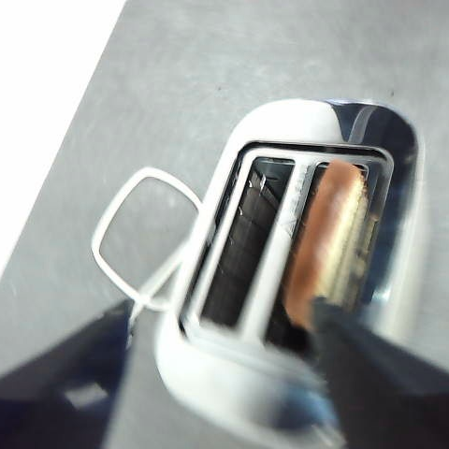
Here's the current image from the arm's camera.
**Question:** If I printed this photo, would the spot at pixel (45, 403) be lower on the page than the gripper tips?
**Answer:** Yes

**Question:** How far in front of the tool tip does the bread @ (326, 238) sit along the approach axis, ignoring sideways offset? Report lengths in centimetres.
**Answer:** About 11.4 centimetres

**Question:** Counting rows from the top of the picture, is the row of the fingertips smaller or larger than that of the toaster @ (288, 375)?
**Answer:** Smaller

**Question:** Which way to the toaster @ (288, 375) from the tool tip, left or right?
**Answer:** Right

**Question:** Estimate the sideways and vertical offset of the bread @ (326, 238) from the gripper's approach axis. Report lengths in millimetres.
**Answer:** Right by 62 millimetres, down by 23 millimetres

